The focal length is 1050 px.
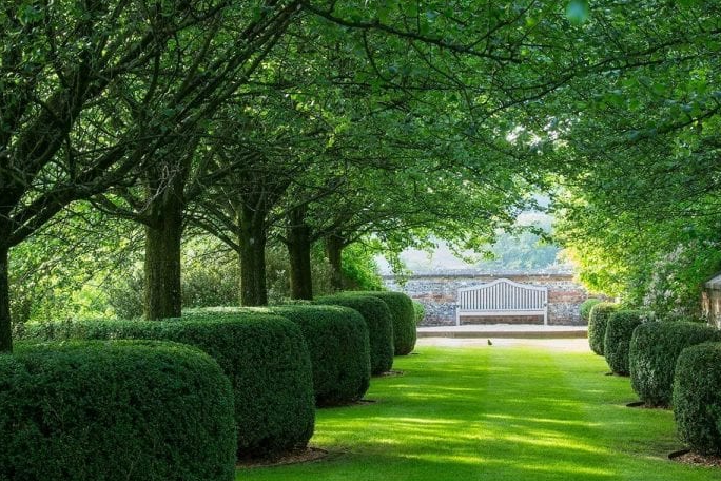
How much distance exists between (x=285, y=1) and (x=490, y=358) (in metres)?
20.7

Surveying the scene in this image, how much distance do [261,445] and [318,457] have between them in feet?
2.16

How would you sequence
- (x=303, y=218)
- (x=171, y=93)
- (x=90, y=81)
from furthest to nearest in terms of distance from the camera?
(x=303, y=218) → (x=171, y=93) → (x=90, y=81)

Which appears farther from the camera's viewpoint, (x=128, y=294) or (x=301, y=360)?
(x=128, y=294)

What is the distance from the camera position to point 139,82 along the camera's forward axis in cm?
987

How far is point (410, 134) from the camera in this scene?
9269 millimetres

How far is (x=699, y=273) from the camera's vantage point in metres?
17.0

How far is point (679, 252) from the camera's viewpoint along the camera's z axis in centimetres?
1805

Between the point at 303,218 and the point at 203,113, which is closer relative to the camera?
the point at 203,113

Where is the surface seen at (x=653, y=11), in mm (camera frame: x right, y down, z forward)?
(2221, -1741, 7996)

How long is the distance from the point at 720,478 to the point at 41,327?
735cm

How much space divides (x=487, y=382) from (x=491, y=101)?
38.8ft

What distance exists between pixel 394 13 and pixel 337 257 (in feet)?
61.0

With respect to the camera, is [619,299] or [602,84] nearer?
[602,84]

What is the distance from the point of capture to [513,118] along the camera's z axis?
9680 millimetres

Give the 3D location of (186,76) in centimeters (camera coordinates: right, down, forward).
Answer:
(-129, -122, 779)

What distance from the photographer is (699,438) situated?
1171 centimetres

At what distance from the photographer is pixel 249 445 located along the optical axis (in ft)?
37.8

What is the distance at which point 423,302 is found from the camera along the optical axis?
138 ft

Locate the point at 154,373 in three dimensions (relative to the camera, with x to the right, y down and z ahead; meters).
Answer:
(-1.39, 0.90, 7.08)

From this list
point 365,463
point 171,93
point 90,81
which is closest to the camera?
point 90,81

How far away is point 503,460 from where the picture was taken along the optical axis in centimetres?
1164

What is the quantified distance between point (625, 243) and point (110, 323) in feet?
38.7
